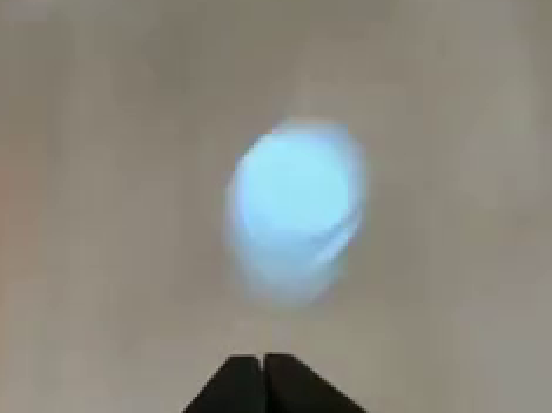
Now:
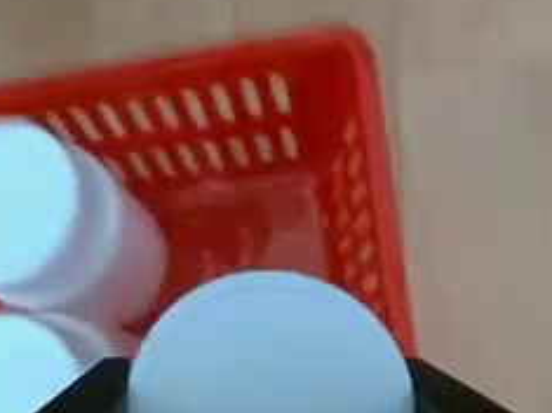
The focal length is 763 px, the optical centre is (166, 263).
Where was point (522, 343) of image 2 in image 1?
[17, 171]
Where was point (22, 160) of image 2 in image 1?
out of view
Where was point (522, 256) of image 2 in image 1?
[22, 120]
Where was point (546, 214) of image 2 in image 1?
[38, 95]
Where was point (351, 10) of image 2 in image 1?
out of view
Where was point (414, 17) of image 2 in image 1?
out of view
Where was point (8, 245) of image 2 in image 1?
out of view
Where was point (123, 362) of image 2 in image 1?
on the gripper
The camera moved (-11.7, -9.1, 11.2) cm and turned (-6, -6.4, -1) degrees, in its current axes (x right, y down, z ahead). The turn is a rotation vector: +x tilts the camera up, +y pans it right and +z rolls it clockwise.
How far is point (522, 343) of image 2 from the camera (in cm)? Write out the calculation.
In image 1: (17, 171)
Lens distortion: small
Without the rotation = (17, 171) rotated by (6, 6.4, 1) degrees = (104, 89)
Shift in x = 104 − 522 = -418 px
Pixels from centre = 104 − 166 = -62 px
Depth = (focal length × move right − pixels from centre × move ahead) / shift = (763 × (-11.7) − (-62) × 11.2) / (-418) = (-8927.1 − (-694.4)) / (-418) = -8232.7 / (-418) = 19.7 cm
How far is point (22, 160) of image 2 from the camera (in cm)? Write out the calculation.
In image 1: out of view, so can't triangulate
Depth ≈ 15.8 cm
